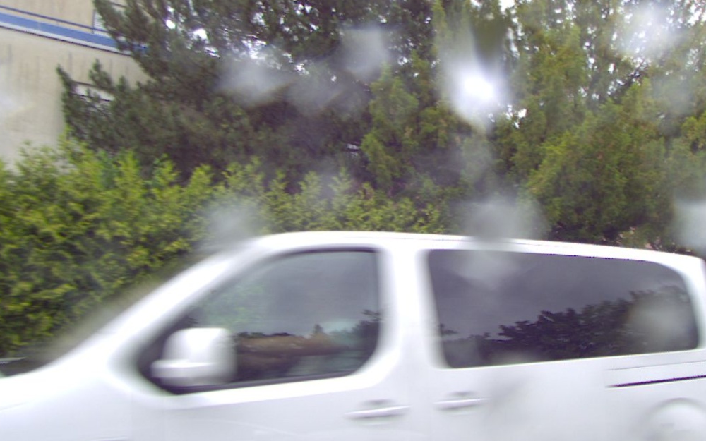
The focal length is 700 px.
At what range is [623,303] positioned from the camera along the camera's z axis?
3539 mm

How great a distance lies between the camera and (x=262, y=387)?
2713 mm

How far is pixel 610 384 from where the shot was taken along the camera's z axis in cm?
356

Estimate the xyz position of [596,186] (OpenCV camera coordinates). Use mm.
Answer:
(3733, -488, 10706)

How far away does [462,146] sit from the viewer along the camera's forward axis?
1135 centimetres

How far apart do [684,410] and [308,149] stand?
11290 millimetres

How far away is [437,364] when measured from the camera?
10.6 ft

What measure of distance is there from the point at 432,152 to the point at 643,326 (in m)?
11.2

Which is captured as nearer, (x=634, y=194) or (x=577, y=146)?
(x=577, y=146)

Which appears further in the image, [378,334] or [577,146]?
[577,146]

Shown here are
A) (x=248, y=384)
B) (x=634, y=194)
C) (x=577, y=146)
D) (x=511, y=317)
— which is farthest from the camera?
(x=634, y=194)

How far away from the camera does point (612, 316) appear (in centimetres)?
362

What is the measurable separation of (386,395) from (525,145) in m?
8.51

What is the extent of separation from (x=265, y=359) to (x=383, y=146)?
9.90 metres

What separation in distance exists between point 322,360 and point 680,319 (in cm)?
220

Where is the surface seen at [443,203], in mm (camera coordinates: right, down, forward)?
(1539, -270, 11941)

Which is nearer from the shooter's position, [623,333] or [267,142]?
[623,333]

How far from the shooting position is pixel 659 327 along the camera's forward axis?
3925 mm

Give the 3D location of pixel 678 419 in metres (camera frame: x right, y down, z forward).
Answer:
(1.84, 1.07, 3.77)

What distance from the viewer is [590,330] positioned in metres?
3.50

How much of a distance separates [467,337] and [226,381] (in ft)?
3.96

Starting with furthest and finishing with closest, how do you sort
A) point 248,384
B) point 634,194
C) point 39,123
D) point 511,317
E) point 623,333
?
point 39,123
point 634,194
point 623,333
point 511,317
point 248,384

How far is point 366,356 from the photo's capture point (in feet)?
9.23
